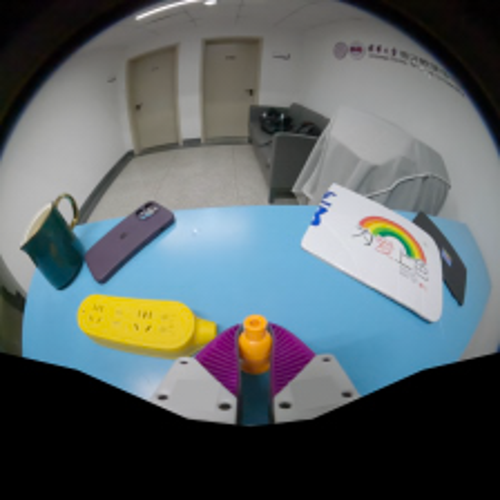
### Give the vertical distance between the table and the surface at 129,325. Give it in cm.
3 cm

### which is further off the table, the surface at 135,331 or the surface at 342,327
the surface at 135,331

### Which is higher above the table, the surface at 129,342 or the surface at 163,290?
the surface at 129,342

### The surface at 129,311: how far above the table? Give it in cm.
3 cm

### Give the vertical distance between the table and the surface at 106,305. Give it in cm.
3 cm

